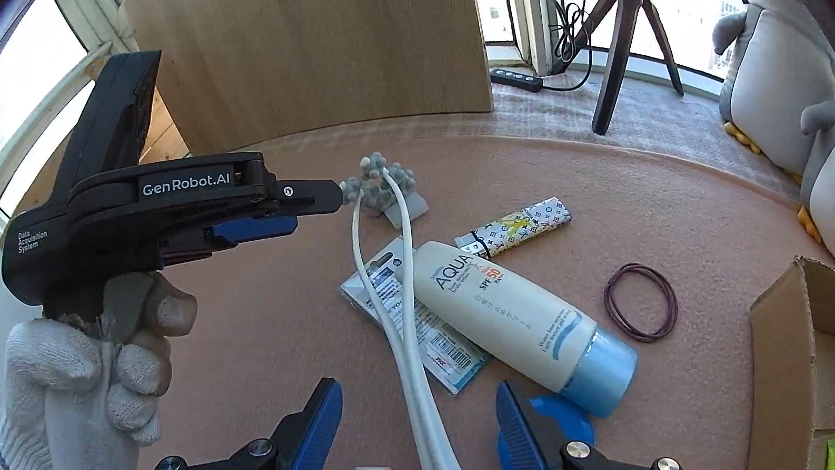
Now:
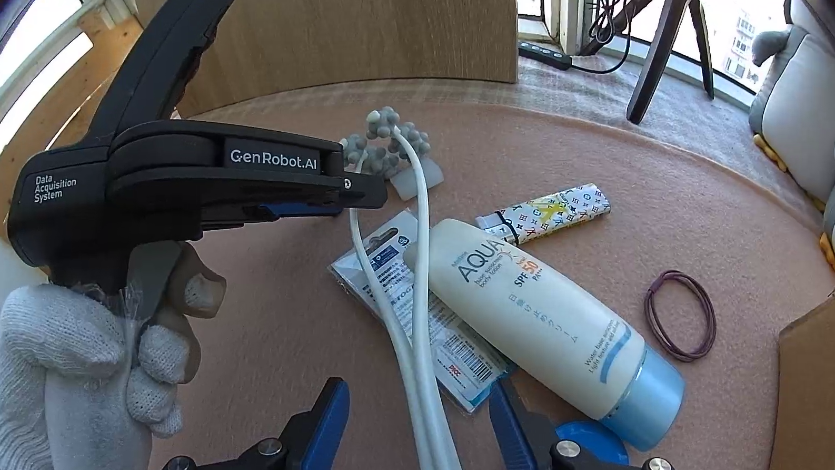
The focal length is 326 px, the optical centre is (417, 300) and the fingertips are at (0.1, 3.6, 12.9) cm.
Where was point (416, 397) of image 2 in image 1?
[410, 387]
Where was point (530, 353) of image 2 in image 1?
[495, 341]
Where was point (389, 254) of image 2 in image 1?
[386, 274]
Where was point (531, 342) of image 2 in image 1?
[494, 332]
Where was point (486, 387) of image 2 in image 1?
[466, 372]
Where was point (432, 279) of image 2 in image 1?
[417, 290]
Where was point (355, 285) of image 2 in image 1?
[360, 301]
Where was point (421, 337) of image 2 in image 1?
[410, 338]
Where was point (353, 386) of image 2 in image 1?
[361, 382]
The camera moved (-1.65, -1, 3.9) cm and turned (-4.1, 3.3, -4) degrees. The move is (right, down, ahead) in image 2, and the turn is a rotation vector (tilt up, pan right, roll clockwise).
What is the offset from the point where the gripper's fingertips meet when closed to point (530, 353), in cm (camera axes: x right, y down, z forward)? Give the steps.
Same point in image 1: (495, 341)
Lens distortion: too large to triangulate
Depth by eye ≈ 12.3 cm
Right of the camera ≈ 4.5 cm
Down from the camera ≈ 2.1 cm
From the fingertips = (right, down, depth) - fingertips = (4.5, 2.1, 12.3) - (0.1, 3.6, 12.9) = (4.4, -1.5, -0.6) cm
Between the fingers? maybe
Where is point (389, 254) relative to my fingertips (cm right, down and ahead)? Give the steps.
Same point in image 1: (386, 274)
Lens distortion: small
Corrected for the turn = (386, 274) rotated by (4.1, -3.3, 4) degrees = (369, 247)
Parallax in x = 369 - 389 = -20 px
Pixels from centre = 369 - 417 = -48 px
Depth = (focal length × move right - pixels from centre × move ahead) / parallax = (326 × (-1.65) - (-48) × 3.9) / (-20) = (-537.9 - (-187.2)) / (-20) = -350.7 / (-20) = 17.5 cm
Right of the camera = (x - centre x) × depth / focal length = (389 - 417) × 17.5 / 326 = -1.5 cm
Down from the camera = (y - centre y) × depth / focal length = (254 - 300) × 17.5 / 326 = -2.5 cm
From the fingertips = (right, down, depth) - fingertips = (-1.5, -2.5, 17.5) - (0.1, 3.6, 12.9) = (-1.6, -6.1, 4.6) cm
Between the fingers? no
